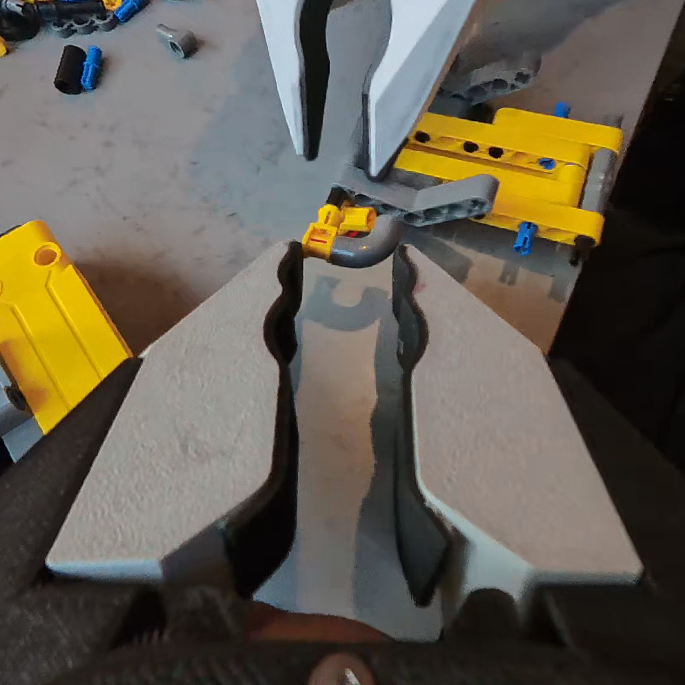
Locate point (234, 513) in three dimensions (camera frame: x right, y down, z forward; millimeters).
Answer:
(-13, 21, 71)

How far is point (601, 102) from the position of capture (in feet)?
0.639

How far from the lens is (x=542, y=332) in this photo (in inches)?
6.65

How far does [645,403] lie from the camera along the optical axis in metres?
0.247

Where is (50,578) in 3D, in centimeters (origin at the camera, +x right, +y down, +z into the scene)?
(-3.3, 2.6, 6.5)

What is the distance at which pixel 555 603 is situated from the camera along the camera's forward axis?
0.205 ft

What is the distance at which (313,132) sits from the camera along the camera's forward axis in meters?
0.163

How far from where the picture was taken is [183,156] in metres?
0.190

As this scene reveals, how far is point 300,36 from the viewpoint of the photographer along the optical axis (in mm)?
145

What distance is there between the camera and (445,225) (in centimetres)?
18.0

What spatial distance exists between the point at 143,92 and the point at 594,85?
16.6cm

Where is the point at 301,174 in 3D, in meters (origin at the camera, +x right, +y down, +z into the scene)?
(-0.014, -0.058, 0.187)

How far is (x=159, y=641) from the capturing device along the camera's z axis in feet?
0.218
